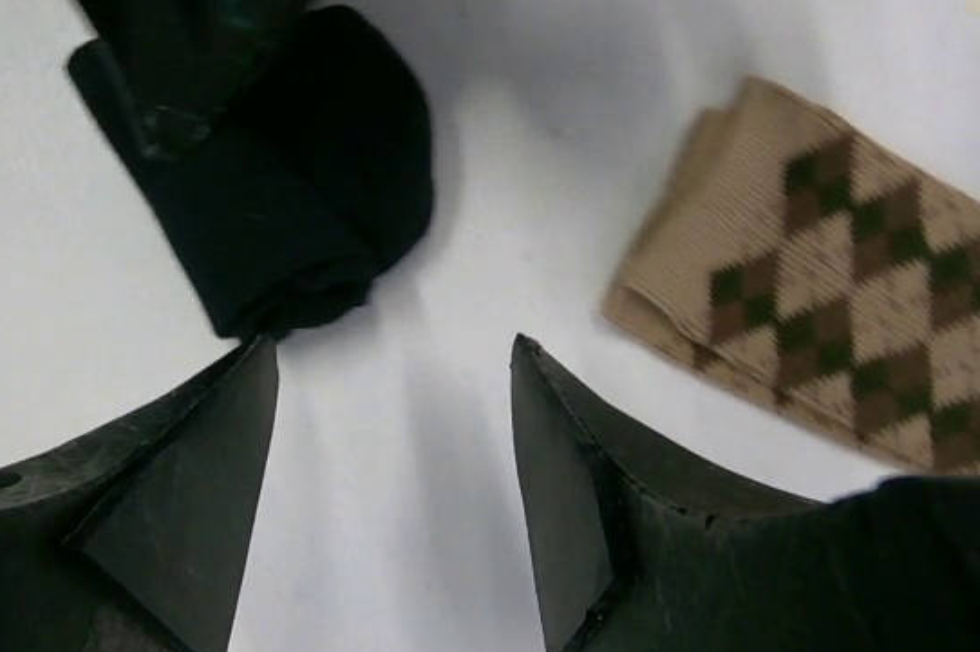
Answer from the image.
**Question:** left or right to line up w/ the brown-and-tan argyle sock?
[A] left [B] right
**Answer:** [B] right

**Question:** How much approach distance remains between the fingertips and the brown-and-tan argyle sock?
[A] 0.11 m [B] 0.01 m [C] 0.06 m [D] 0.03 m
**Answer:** [C] 0.06 m

